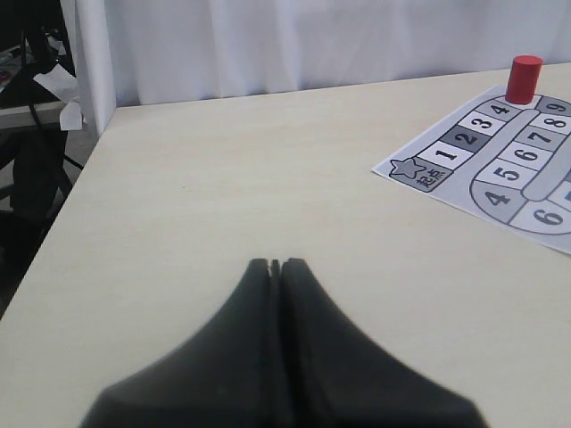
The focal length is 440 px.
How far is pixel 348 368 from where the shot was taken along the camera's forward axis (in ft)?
0.219

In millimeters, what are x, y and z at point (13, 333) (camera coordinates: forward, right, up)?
(351, -214, -110)

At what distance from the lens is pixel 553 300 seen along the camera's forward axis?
1.027 ft

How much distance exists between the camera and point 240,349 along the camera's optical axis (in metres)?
0.071

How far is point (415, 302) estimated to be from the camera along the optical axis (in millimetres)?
327

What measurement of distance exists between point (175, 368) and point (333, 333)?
0.030 metres

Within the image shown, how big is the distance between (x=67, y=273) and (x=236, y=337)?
0.377 m

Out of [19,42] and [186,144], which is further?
[19,42]

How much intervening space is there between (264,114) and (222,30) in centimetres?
13.0

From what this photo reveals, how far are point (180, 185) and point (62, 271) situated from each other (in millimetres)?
148

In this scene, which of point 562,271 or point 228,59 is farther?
point 228,59

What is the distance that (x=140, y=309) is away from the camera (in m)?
0.355

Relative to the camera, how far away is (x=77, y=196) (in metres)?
0.498

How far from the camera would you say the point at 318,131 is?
0.567 meters

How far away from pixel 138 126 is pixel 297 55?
25.3cm

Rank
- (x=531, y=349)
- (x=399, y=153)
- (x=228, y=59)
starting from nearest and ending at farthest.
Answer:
(x=531, y=349) → (x=399, y=153) → (x=228, y=59)

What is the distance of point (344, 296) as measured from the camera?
0.339 meters

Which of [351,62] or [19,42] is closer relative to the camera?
[351,62]

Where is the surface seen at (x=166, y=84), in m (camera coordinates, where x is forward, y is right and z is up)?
(0.671, -0.179, 0.167)

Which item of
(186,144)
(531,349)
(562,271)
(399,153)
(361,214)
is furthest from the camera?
(186,144)

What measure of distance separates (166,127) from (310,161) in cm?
23.2

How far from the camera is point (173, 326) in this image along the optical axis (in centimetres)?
33.6

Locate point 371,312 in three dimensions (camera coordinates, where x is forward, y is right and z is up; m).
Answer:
(0.323, 0.064, -0.087)
